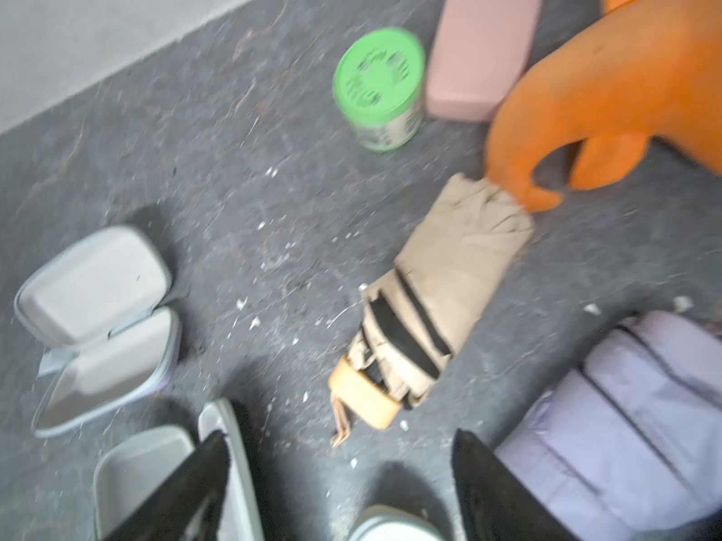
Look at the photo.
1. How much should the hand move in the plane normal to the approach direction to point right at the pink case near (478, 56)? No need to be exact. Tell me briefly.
You'd move 9 cm right and 12 cm up.
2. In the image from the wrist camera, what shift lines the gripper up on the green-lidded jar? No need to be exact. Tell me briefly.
Shift it 2 cm right and 10 cm up.
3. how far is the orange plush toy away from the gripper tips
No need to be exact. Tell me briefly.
About 22 cm straight-line.
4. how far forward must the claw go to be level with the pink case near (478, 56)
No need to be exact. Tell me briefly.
Approx. 20 cm.
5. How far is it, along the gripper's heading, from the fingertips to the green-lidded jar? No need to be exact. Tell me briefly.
19 cm ahead.
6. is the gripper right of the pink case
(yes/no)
No
